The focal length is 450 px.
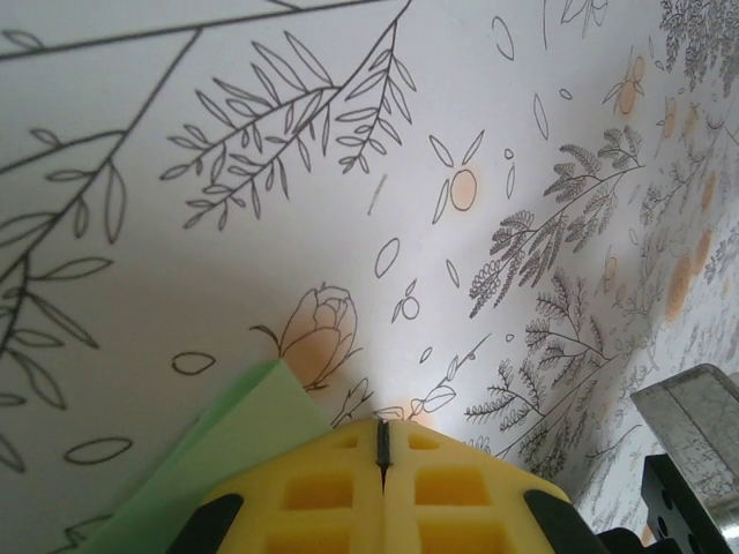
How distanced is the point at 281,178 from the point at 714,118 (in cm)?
24.8

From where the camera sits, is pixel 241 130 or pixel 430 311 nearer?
pixel 241 130

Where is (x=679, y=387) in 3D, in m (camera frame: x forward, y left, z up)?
(0.118, -0.081, -0.029)

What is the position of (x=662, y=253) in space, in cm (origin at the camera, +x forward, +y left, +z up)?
(20.9, -13.6, 1.1)

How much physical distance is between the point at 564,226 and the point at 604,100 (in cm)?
4.1

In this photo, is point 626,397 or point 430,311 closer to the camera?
point 430,311

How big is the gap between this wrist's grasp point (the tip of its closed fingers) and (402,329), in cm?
2.4

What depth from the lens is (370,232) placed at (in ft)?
0.271

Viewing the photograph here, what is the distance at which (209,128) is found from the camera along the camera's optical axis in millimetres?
60

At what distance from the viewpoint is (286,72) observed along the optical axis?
65 millimetres

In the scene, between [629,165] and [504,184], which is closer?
[504,184]

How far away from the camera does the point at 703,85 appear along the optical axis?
200 mm

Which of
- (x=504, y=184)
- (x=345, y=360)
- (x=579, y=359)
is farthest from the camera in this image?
(x=579, y=359)

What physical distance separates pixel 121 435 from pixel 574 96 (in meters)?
0.131

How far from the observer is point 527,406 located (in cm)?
14.4

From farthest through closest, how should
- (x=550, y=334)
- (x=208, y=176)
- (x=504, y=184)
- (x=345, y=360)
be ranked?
(x=550, y=334)
(x=504, y=184)
(x=345, y=360)
(x=208, y=176)

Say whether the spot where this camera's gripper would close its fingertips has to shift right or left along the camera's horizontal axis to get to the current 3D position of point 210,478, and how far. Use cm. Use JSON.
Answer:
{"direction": "left", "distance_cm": 2.7}

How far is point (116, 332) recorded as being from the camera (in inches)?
2.24

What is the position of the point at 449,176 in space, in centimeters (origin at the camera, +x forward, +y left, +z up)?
(9.5, -1.6, 2.1)

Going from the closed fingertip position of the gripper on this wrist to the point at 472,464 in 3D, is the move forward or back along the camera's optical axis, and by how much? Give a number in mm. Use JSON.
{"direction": "back", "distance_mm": 23}

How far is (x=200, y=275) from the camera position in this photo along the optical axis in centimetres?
6.3

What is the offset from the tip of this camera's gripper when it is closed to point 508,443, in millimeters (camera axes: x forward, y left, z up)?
(46, -40, -18)

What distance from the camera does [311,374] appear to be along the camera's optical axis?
80 mm

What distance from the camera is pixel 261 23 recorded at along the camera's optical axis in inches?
2.41

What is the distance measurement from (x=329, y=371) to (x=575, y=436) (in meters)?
0.141

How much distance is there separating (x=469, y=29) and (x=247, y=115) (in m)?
0.053

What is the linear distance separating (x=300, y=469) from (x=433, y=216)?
5.4 cm
